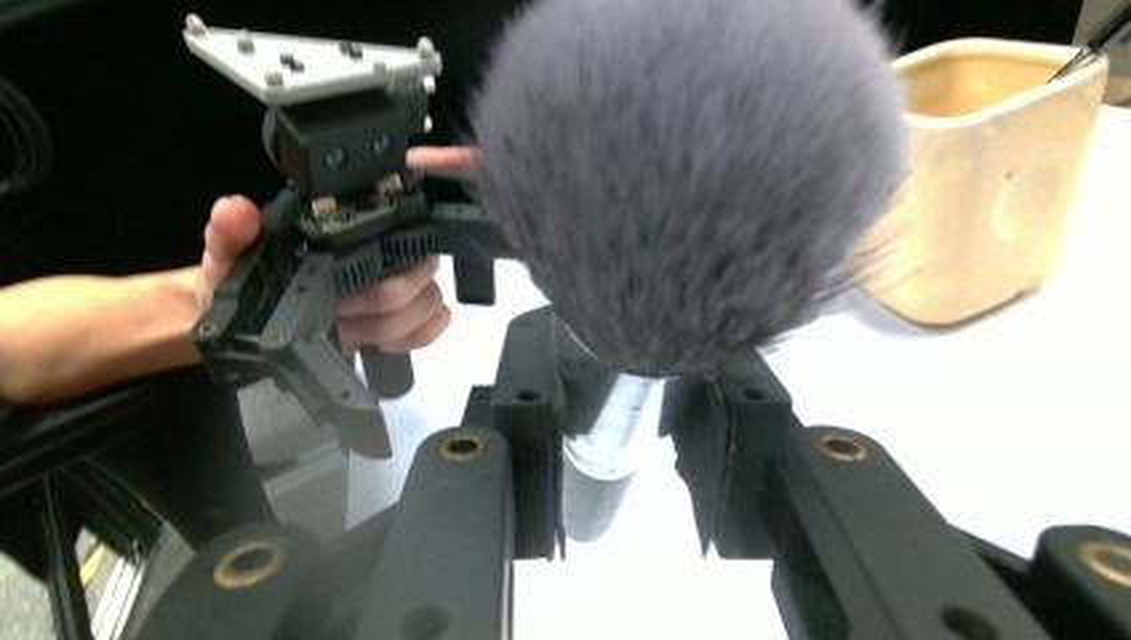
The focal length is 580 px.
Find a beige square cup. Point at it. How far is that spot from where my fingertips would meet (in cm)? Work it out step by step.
Where the fingertips would meet: at (610, 352), depth ≈ 11.2 cm
Beige square cup: at (964, 241), depth ≈ 25.2 cm
Ahead = object depth - fingertip depth = 25.2 - 11.2 = 14.0 cm
Right of the fingertips ≈ 16.7 cm
Down from the fingertips ≈ -4.1 cm
Straight-line distance = √(ahead² + right² + down²) = √(14.0² + 16.7² + (-4.1)²) = 22.2 cm
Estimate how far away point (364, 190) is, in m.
0.227
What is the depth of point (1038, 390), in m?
0.243
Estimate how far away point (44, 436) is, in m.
0.326
